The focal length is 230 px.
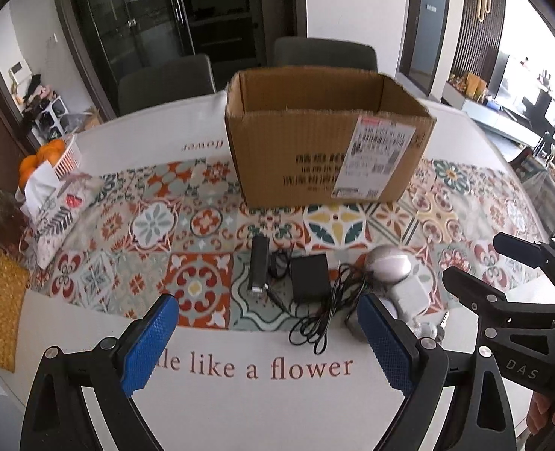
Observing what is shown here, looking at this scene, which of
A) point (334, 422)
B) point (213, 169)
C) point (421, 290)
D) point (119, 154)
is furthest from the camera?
point (119, 154)

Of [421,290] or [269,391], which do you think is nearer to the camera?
[269,391]

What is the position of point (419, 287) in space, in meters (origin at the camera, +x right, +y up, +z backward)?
(0.167, -0.071, -0.228)

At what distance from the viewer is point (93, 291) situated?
0.265m

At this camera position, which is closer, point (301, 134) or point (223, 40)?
point (301, 134)

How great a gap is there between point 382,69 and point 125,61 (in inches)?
70.04

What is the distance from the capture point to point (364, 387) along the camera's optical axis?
0.643 ft

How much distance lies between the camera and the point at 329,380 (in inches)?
8.07

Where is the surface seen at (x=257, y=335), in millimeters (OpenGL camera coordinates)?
(-22, -123, -237)

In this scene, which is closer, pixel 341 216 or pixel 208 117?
pixel 341 216

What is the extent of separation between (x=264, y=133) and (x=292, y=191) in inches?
3.79

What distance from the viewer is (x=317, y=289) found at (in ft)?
0.775

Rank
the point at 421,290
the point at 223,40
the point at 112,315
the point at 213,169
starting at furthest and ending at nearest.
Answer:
the point at 223,40 → the point at 213,169 → the point at 112,315 → the point at 421,290

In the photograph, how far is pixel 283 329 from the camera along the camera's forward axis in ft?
0.788

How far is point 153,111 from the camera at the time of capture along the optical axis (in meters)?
0.555

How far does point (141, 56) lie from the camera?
1.086 m

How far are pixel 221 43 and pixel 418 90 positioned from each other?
2.725 metres

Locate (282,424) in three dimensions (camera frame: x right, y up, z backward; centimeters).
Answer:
(0.8, -21.2, -17.9)

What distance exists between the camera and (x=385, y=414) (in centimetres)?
17.3

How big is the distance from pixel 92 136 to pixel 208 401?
80.7 centimetres

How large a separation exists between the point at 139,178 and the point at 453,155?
678mm

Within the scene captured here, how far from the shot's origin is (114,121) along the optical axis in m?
0.570

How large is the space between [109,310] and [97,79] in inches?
72.51
